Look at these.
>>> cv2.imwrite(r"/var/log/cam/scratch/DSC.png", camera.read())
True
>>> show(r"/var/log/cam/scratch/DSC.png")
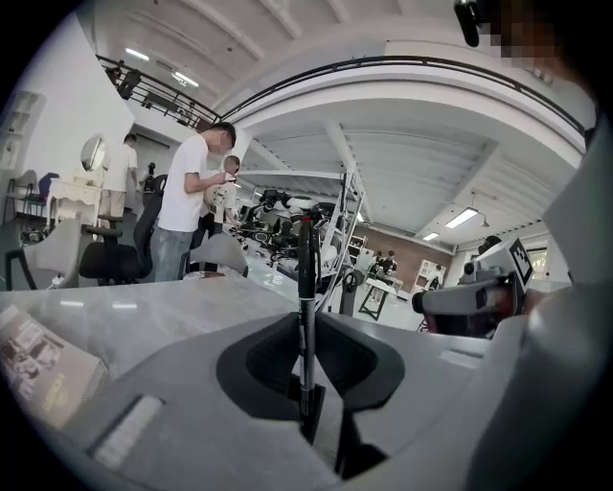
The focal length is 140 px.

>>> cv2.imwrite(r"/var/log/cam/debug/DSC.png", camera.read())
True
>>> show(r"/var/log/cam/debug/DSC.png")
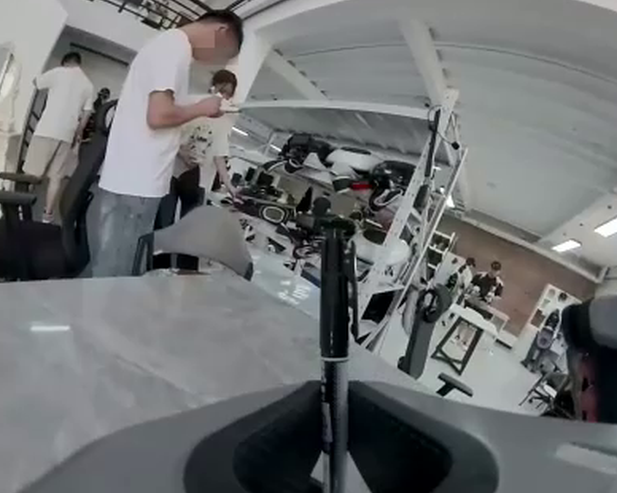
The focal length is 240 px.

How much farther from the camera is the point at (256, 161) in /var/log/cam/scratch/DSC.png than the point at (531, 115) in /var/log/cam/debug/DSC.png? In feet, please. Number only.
7.6

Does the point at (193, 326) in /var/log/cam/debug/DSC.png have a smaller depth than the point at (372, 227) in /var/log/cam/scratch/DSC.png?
Yes

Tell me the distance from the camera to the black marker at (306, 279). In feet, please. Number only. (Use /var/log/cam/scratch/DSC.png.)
0.3

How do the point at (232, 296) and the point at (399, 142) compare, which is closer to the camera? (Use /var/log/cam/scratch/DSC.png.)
point at (232, 296)

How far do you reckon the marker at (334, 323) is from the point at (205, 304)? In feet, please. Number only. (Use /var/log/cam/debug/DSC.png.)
1.5

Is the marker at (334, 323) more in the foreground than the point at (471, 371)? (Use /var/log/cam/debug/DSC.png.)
Yes

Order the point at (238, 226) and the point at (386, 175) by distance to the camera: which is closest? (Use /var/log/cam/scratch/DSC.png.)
point at (238, 226)

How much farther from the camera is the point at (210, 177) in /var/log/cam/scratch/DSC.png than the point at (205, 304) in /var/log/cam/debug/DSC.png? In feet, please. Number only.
1.4

